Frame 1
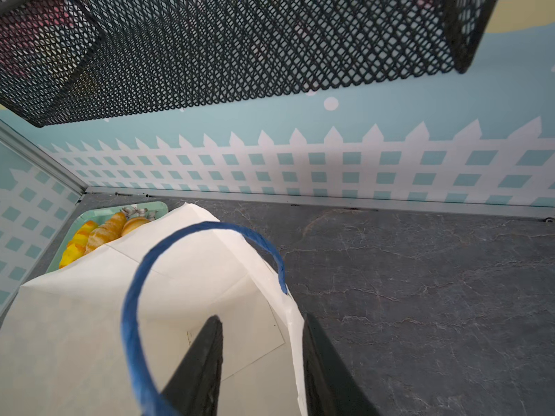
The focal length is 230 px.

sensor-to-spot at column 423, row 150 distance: 37.3 centimetres
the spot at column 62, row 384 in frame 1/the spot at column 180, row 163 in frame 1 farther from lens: the spot at column 180, row 163 in frame 1
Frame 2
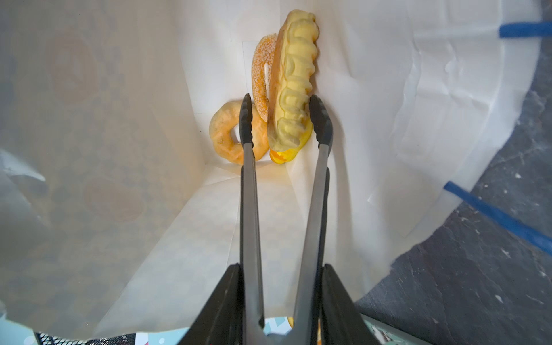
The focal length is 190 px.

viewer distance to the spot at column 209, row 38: 25.1 centimetres
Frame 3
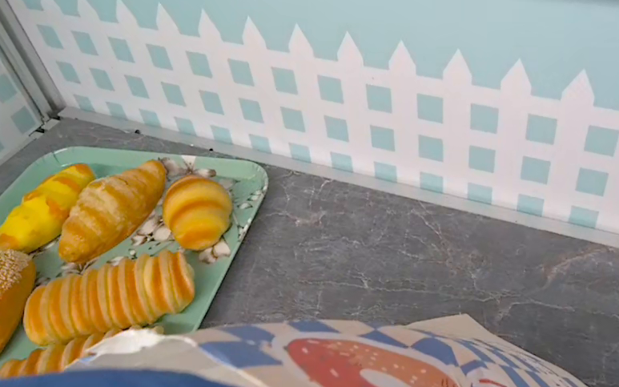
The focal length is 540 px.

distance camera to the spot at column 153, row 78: 77.4 centimetres
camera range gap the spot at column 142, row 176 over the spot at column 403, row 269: 12.5 centimetres
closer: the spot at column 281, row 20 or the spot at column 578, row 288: the spot at column 578, row 288
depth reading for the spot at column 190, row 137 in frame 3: 80.2 centimetres
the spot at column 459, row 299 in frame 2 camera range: 18.1 centimetres
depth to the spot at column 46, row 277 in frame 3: 62.2 centimetres
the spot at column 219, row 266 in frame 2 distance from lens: 16.2 centimetres
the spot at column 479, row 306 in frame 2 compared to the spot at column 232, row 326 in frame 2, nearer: the spot at column 232, row 326 in frame 2
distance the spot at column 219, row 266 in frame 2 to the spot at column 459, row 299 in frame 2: 22.4 centimetres
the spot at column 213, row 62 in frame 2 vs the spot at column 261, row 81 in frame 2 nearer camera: the spot at column 261, row 81 in frame 2
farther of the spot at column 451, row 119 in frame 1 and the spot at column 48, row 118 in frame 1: the spot at column 451, row 119 in frame 1
